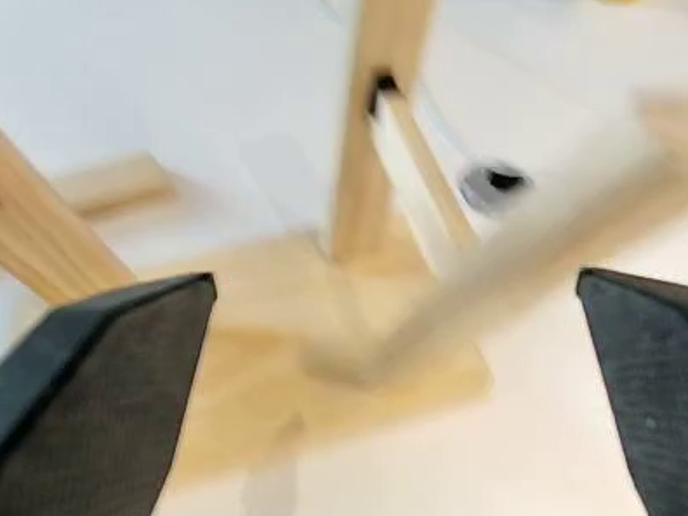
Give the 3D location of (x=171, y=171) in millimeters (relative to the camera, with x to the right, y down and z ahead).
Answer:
(-132, -66, 414)

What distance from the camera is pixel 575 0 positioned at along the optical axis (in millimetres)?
568

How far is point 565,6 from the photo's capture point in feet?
1.841

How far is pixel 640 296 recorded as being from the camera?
76 millimetres

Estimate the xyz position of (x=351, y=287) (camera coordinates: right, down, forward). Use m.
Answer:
(0.005, 0.018, 0.323)

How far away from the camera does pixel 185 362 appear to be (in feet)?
0.302

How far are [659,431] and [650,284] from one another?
0.023 meters

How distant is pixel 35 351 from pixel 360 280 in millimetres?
266

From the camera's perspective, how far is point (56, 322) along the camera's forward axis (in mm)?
70

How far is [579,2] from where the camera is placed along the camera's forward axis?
1.855 feet

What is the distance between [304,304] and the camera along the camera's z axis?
0.317 meters

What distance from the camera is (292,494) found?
27.4 centimetres

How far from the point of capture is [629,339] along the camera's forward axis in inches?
3.15

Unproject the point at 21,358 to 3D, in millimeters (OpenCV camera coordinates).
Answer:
(-37, 12, 64)
